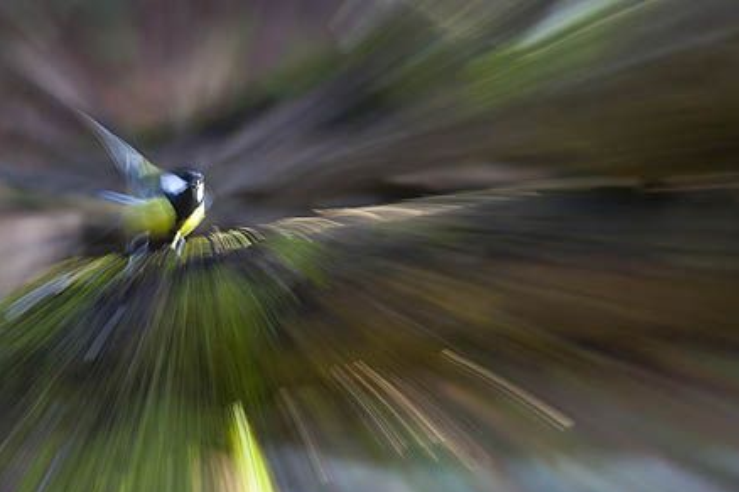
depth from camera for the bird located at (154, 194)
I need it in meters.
0.623 m.
